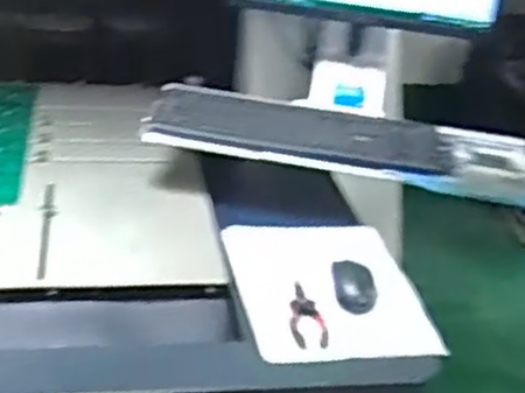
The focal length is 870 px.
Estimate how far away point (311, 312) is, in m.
1.09
